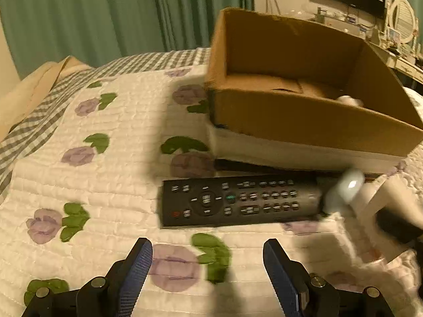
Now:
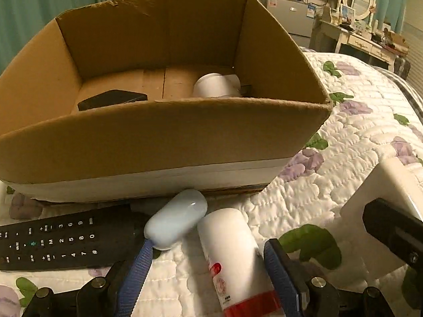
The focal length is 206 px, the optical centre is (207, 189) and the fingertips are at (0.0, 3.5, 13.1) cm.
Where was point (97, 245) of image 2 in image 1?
[296, 200]
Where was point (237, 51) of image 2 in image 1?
[347, 79]
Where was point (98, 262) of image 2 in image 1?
[292, 216]
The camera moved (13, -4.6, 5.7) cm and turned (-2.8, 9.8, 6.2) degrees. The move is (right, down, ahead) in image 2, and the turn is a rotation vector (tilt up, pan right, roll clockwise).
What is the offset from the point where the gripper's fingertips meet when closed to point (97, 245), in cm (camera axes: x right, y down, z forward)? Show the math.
In image 1: (296, 200)
Lens distortion: too large to triangulate
Depth ≈ 12.8 cm
Right of the camera ≈ -7.8 cm
Down from the camera ≈ 4.0 cm
From the fingertips = (right, down, depth) - fingertips = (-7.8, 4.0, 12.8) - (0.0, 3.5, 13.1) = (-7.8, 0.5, -0.3) cm
Between the fingers? no
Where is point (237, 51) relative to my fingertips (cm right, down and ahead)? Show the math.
In image 1: (347, 79)
Lens distortion: too large to triangulate
Depth ≈ 21.0 cm
Right of the camera ≈ 3.7 cm
Down from the camera ≈ -17.0 cm
From the fingertips = (right, down, depth) - fingertips = (3.7, -17.0, 21.0) - (0.0, 3.5, 13.1) = (3.7, -20.5, 7.9) cm
Between the fingers? no
